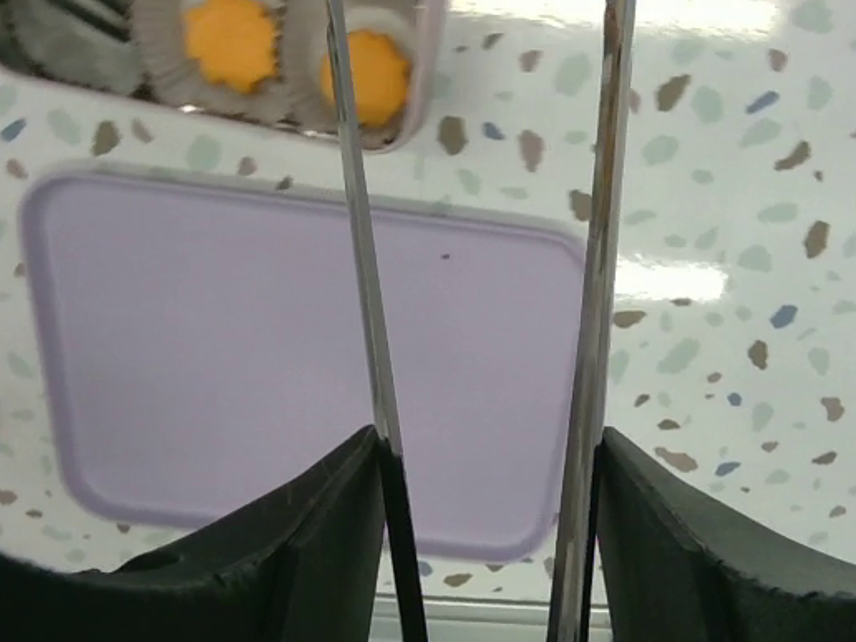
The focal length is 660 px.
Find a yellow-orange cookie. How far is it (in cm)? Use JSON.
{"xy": [229, 34], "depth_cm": 29.3}
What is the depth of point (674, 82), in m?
0.320
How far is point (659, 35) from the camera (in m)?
0.312
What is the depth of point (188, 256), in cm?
35.3
